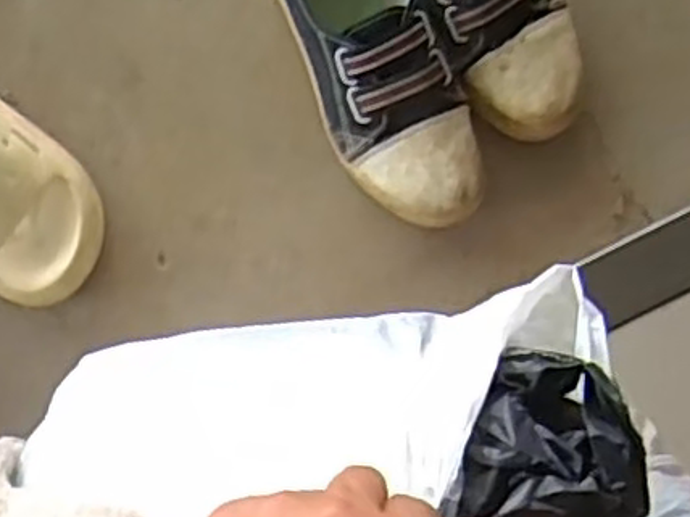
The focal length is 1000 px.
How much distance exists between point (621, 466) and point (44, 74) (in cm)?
50.2

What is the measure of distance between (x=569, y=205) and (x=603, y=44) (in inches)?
4.79

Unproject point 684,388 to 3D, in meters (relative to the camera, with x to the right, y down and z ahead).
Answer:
(0.222, 0.085, 0.668)

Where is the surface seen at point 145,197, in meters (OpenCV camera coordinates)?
(-0.143, -0.044, 0.707)

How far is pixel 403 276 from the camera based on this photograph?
2.293 feet

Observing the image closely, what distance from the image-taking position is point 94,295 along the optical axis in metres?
0.705

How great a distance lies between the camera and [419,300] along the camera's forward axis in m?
0.696

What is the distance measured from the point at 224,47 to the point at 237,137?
68mm

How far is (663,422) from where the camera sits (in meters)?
0.664

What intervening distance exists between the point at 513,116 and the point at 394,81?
89 mm

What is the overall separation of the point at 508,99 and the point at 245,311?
0.235 metres

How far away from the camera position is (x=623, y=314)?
662 millimetres

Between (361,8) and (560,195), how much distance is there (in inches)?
7.60

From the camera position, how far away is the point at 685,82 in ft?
2.354

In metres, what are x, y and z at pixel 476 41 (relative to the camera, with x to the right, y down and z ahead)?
(0.089, -0.147, 0.671)

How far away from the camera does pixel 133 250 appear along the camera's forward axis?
70.6 cm

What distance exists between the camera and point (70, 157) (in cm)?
68.5

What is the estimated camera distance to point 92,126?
2.335 ft
